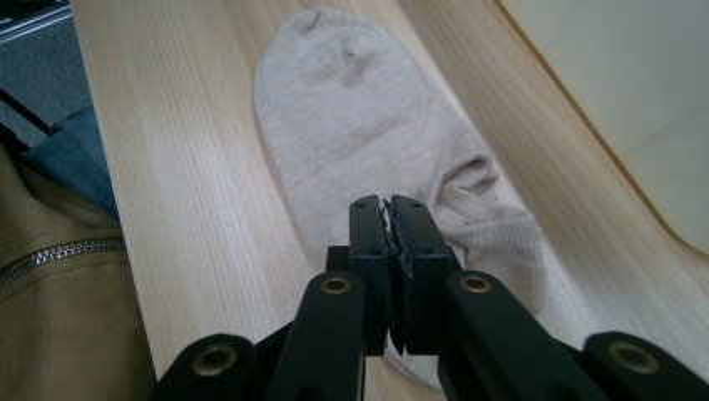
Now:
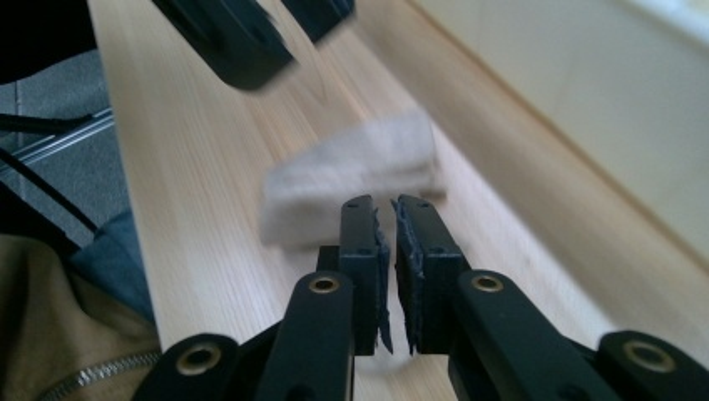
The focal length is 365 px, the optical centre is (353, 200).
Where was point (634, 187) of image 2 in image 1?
[612, 133]
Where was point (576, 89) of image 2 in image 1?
[577, 18]
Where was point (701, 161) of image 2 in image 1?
[684, 107]
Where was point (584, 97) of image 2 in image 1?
[584, 28]
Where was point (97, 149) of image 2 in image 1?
[64, 41]
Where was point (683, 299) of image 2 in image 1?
[630, 246]
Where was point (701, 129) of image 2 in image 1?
[694, 71]
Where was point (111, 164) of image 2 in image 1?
[80, 60]
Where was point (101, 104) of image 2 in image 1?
out of view
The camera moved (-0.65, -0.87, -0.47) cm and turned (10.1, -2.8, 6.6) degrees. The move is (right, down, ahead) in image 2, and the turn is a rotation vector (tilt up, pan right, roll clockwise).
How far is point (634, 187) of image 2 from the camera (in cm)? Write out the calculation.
Match in image 1: (612, 133)
Lens distortion: small
Without the rotation = (612, 133) rotated by (-10.1, 2.8, -6.6) degrees = (627, 166)
Disparity in y = 166 - 187 = -21 px
Pixels from centre = 166 - 200 = -34 px
Depth = (focal length × move down - pixels from centre × move ahead) / disparity = (365 × (-0.87) - (-34) × (-0.47)) / (-21) = (-317.55 - 15.98) / (-21) = -333.53 / (-21) = 15.9 cm
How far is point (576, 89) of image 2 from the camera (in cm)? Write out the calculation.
Match in image 1: (577, 18)
Lens distortion: small
Without the rotation = (577, 18) rotated by (-10.1, 2.8, -6.6) degrees = (566, 65)
Disparity in y = 65 - 89 = -24 px
Pixels from centre = 65 - 200 = -135 px
Depth = (focal length × move down - pixels from centre × move ahead) / disparity = (365 × (-0.87) - (-135) × (-0.47)) / (-24) = (-317.55 - 63.45) / (-24) = -381 / (-24) = 15.9 cm
